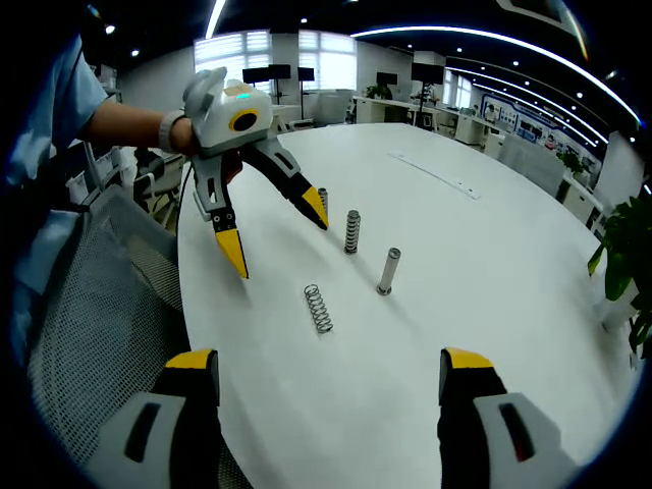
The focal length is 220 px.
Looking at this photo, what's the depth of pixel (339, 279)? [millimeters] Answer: 250 mm
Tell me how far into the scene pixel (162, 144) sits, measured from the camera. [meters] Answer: 0.178 m
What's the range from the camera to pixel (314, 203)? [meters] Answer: 0.235 m
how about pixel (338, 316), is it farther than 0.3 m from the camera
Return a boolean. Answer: false
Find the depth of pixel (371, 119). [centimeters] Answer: 324.0 cm
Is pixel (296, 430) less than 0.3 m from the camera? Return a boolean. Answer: true
